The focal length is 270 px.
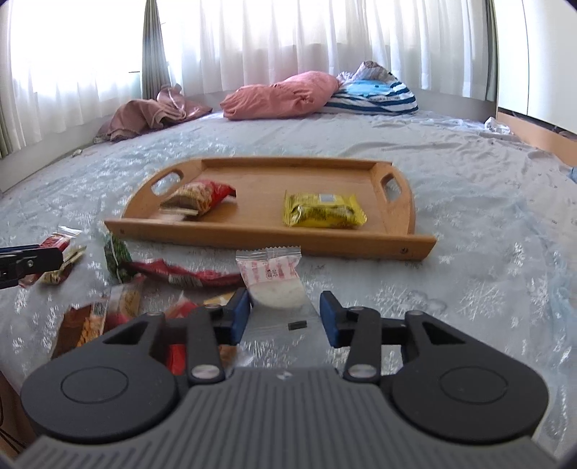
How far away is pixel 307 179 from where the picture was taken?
411mm

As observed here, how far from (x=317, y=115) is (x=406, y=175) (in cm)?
84.3

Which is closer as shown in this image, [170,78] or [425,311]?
[425,311]

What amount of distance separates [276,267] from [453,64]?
5.975 feet

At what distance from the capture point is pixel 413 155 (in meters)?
0.56

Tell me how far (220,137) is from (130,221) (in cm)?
58.6

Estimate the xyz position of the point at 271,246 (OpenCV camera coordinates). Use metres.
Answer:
(-0.015, 0.016, 0.258)

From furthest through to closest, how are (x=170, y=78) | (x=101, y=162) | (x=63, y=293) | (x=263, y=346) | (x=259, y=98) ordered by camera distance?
(x=170, y=78) → (x=259, y=98) → (x=101, y=162) → (x=63, y=293) → (x=263, y=346)

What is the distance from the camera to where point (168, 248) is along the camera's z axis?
27.6 centimetres

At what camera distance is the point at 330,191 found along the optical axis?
36.8cm

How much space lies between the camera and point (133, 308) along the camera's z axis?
7.41 inches

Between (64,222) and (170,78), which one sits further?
(170,78)

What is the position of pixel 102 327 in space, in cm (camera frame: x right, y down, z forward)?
(-12.9, 6.8, 14.7)

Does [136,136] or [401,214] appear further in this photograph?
[136,136]

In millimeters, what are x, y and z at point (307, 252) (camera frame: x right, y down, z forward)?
(20, 21, 254)

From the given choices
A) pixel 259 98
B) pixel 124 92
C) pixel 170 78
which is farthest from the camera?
pixel 170 78

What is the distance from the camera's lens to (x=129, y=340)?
0.07 meters

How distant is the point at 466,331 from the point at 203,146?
67.7cm

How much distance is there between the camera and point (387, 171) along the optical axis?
376 mm

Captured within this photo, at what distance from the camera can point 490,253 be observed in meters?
0.23

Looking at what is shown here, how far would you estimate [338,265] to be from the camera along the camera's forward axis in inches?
9.52

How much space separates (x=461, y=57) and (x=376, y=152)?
139.9 cm

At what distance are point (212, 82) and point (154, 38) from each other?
1.865 ft
